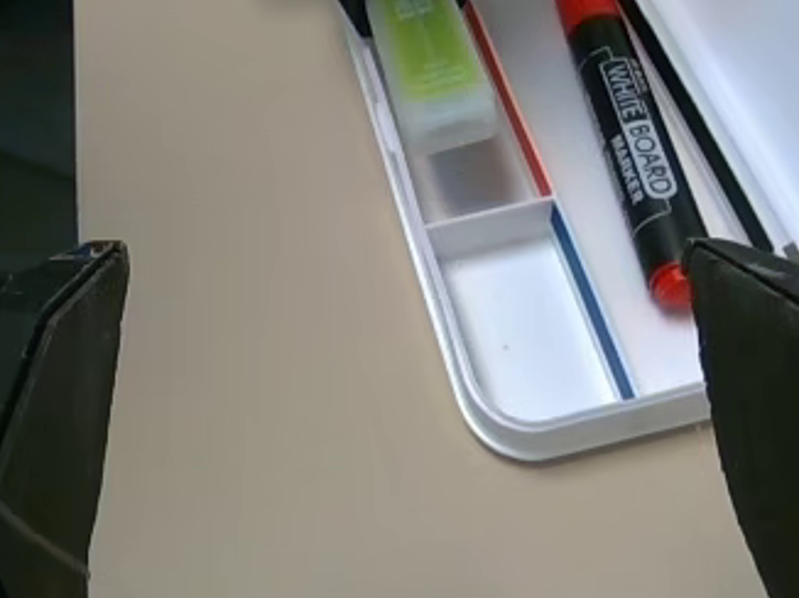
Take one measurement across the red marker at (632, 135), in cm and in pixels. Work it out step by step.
Real size ≈ 1.7 cm
Opposite edges: (603, 145), (663, 125)
Apparent size = √((663 − 603)² + (145 − 125)²) = 63 px
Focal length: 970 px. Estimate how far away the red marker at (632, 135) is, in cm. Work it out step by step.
Depth = focal length × real size / apparent size = 970 × 1.7 / 63 = 26.2 cm
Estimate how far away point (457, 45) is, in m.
0.27
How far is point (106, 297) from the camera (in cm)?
11.4
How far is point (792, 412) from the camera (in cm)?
9.4
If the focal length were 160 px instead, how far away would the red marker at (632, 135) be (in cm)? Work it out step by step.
Depth = focal length × real size / apparent size = 160 × 1.7 / 63 = 4.3 cm
